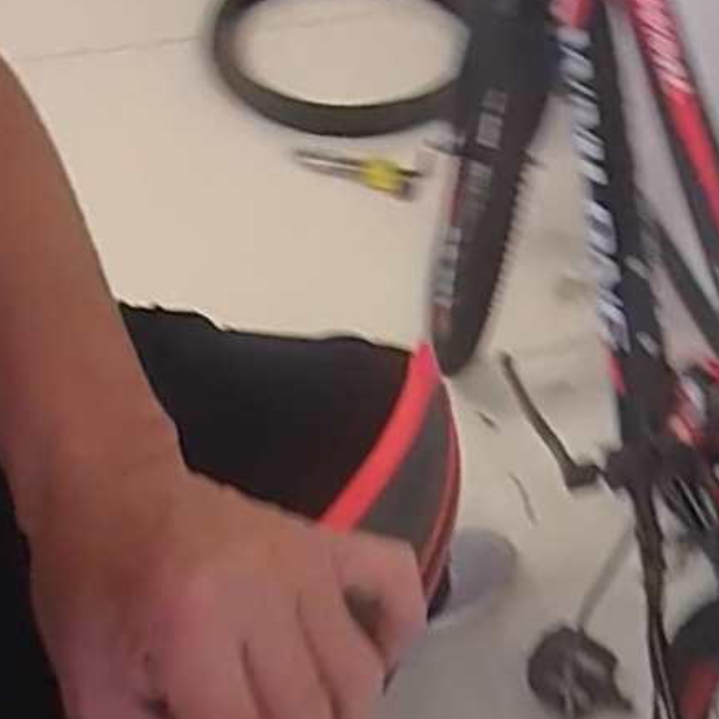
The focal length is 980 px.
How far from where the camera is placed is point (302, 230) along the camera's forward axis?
4.246ft

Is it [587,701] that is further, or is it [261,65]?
[261,65]

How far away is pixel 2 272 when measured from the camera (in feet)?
1.209

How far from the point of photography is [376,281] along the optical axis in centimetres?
122.9

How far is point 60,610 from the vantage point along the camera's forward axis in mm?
321

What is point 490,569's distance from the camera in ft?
3.130

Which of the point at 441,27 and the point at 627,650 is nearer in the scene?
the point at 627,650

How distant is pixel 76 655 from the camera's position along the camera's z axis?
313mm

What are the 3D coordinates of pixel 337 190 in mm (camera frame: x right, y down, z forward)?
(-29, -224, 1298)

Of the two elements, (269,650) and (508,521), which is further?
(508,521)

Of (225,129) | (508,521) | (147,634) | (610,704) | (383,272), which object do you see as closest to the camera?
(147,634)

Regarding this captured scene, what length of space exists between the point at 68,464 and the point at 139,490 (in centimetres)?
2.6

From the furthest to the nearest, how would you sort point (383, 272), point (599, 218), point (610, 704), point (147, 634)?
point (383, 272) → point (610, 704) → point (599, 218) → point (147, 634)

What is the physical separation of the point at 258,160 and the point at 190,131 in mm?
117

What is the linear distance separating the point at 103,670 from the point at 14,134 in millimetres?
211

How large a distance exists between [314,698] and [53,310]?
0.169 metres

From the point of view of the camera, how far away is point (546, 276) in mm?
1194

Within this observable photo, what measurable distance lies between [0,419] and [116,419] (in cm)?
4.4

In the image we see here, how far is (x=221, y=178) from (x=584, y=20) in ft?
2.373

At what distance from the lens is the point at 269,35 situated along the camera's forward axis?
4.654 ft

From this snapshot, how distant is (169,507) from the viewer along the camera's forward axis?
1.077ft

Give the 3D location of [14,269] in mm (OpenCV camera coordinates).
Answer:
(-128, -34, 370)

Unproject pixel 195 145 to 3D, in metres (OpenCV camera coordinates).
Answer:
(-0.229, -0.298, 1.374)
